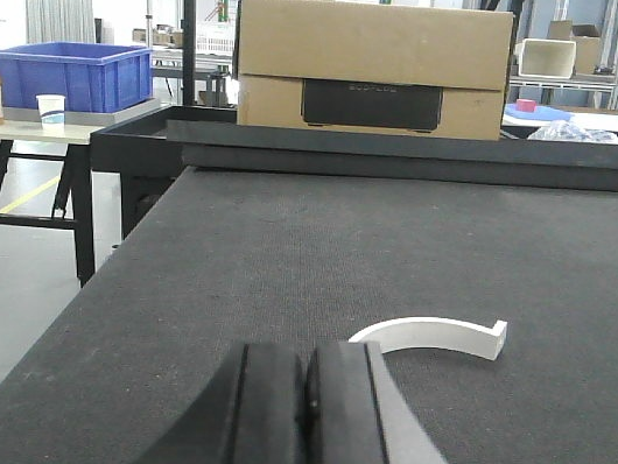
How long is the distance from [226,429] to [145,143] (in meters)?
1.328

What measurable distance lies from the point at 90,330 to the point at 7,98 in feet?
4.181

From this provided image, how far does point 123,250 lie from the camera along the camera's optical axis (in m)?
0.633

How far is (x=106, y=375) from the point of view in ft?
1.343

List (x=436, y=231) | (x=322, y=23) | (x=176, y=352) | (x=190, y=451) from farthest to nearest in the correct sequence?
(x=322, y=23)
(x=436, y=231)
(x=176, y=352)
(x=190, y=451)

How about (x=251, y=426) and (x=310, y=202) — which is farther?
(x=310, y=202)

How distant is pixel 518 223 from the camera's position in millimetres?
806

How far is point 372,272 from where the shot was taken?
0.611m

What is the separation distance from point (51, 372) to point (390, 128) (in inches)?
28.40

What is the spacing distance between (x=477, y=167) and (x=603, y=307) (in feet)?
1.521

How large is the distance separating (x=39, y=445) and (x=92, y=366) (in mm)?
84

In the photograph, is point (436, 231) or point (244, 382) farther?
point (436, 231)

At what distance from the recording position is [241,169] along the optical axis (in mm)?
995

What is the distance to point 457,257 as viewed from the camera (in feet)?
2.191

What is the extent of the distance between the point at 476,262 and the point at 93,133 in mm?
1009

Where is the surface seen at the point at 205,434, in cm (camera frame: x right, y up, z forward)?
(-1.5, -2.9, 8.5)

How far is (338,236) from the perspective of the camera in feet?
2.324

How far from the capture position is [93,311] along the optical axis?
1.631 ft

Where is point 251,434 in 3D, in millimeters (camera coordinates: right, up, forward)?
(-8, -29, 84)

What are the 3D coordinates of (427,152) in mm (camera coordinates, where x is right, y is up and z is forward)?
(201, 136, 980)

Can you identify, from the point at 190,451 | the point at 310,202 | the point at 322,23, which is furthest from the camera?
the point at 322,23

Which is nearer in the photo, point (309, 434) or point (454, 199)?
point (309, 434)

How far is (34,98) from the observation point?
1.495 m
